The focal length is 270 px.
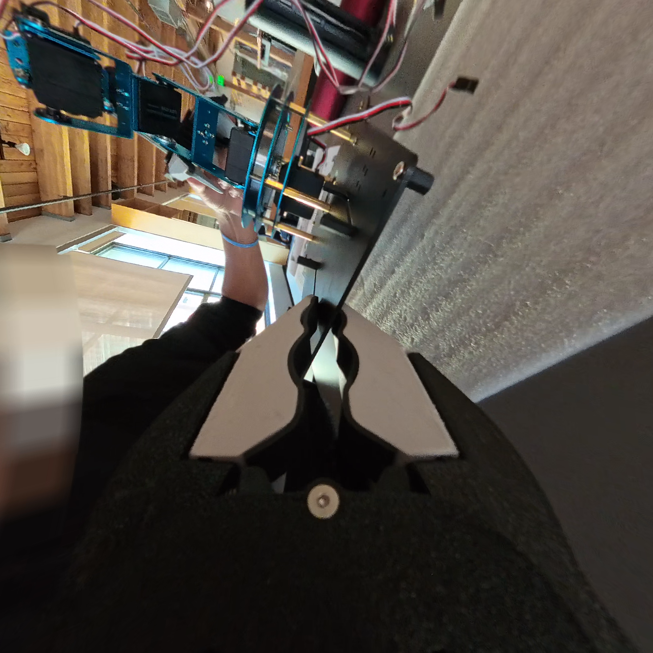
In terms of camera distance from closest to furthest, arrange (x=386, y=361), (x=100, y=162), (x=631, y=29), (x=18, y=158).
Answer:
(x=386, y=361)
(x=631, y=29)
(x=18, y=158)
(x=100, y=162)

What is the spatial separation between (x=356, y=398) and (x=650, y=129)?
14.6 centimetres

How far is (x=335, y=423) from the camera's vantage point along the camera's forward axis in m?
0.323

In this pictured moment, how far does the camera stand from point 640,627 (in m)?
0.086

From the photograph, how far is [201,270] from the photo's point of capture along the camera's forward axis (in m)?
4.564

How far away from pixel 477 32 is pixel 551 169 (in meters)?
0.151

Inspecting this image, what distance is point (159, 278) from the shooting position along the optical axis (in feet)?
10.985

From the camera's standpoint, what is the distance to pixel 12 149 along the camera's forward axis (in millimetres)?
3098

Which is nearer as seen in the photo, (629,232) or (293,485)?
(629,232)

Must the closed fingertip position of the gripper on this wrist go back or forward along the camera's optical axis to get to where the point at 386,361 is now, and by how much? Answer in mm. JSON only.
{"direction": "back", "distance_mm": 61}

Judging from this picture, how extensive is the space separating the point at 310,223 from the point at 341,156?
410 millimetres

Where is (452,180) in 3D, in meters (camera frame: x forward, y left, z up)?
(0.194, -0.090, 0.104)

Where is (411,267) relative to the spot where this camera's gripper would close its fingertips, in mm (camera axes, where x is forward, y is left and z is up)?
(71, -70, 33)

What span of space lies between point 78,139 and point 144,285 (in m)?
2.658

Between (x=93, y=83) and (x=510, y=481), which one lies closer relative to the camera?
(x=510, y=481)

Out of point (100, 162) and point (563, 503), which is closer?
point (563, 503)

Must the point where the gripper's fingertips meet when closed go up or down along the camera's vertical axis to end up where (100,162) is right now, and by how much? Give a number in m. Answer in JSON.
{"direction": "up", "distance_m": 2.629}

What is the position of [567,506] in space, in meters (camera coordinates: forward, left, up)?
(0.108, -0.095, -0.071)

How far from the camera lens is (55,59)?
8.22 inches

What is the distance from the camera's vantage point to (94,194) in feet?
12.250

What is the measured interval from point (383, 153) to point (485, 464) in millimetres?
108

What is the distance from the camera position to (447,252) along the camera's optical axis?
188mm

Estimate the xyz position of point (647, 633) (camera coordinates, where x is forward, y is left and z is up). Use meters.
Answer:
(0.084, -0.099, -0.095)

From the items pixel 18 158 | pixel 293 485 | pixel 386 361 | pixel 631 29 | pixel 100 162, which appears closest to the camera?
pixel 386 361

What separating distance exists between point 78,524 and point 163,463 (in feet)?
1.081

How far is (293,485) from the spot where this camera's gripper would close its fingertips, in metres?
0.302

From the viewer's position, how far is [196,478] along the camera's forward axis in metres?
0.059
